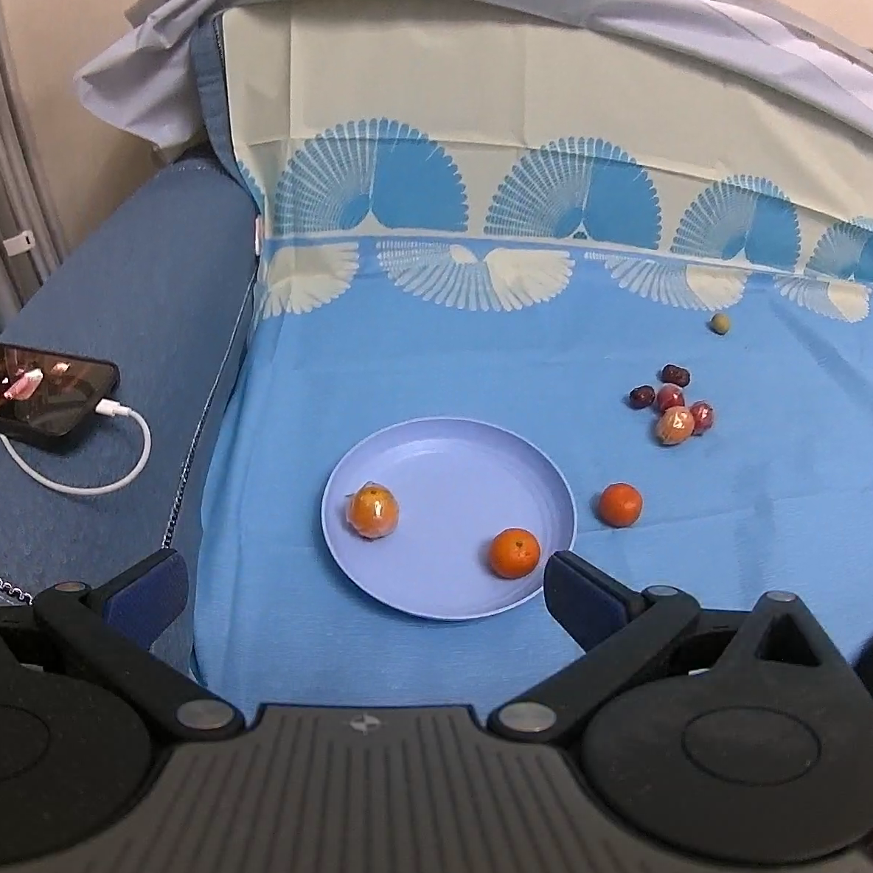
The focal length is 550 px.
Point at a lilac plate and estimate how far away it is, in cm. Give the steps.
Position in the image: (465, 480)
Edge pixels: (321, 519), (575, 519)
Size in the image = 575 − 321 = 254 px
Physical size ≈ 19.9 cm
Depth = focal length × physical size / size in the image = 550 × 19.9 / 254 = 43.1 cm
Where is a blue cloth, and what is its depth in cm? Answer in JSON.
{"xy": [829, 410], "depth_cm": 48.7}
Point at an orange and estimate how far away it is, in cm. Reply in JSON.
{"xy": [515, 553], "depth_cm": 37.9}
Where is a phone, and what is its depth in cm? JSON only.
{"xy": [35, 397], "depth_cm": 31.2}
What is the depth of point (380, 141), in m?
0.66
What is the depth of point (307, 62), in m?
0.61
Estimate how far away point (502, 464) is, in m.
0.47
